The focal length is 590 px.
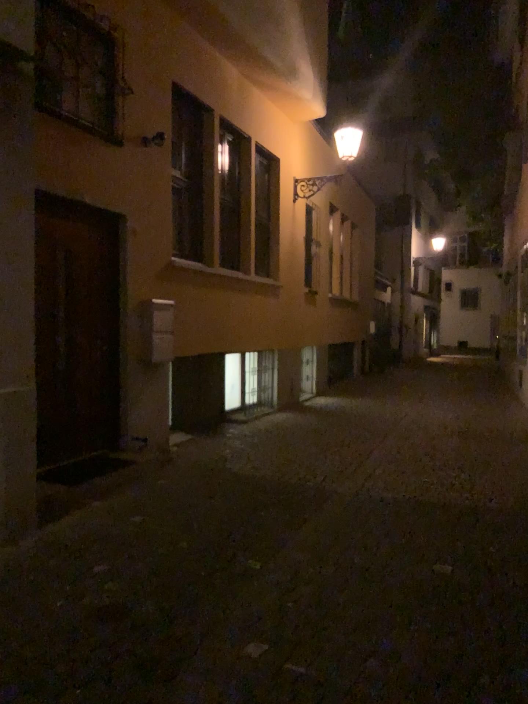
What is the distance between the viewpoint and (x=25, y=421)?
389cm

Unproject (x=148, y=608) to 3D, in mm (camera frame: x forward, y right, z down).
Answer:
(3094, -600, 1382)

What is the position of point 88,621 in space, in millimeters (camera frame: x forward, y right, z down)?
(2928, -868, 1376)

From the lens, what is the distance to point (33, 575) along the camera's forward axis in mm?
3359

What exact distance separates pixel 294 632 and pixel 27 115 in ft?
11.1

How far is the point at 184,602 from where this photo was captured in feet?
10.4

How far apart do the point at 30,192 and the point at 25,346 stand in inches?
40.2

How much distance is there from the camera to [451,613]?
10.1 ft

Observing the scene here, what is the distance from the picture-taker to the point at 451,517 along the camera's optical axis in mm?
4551

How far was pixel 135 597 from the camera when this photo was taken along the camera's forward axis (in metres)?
3.20

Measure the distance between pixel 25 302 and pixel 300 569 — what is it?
247 cm

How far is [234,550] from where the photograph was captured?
3.89 meters

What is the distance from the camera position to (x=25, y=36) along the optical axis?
386 centimetres

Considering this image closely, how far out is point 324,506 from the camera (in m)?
4.82

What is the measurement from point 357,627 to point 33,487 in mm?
2319

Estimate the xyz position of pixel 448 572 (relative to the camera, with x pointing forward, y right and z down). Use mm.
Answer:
(3570, 1122, 1378)
